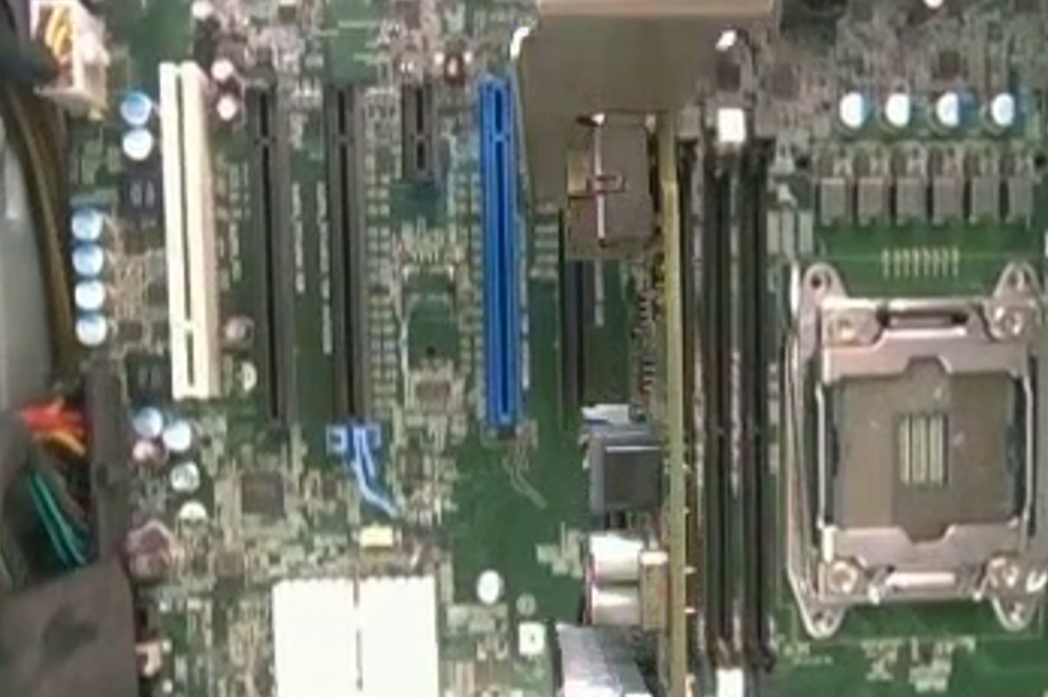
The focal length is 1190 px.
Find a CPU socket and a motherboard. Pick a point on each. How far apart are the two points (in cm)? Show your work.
CPU socket: pixel (916, 469), depth ≈ 33.0 cm
Motherboard: pixel (958, 182), depth ≈ 32.5 cm
Gap across the image ≈ 7.9 cm
Depth gap = 33.0 − 32.5 = 0.5 cm
Total distance = √(gap across the image² + depth gap²) = √(7.9² + 0.5²) = 7.9 cm
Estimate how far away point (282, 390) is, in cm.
32.1
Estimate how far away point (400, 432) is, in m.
0.326
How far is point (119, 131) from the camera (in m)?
0.316
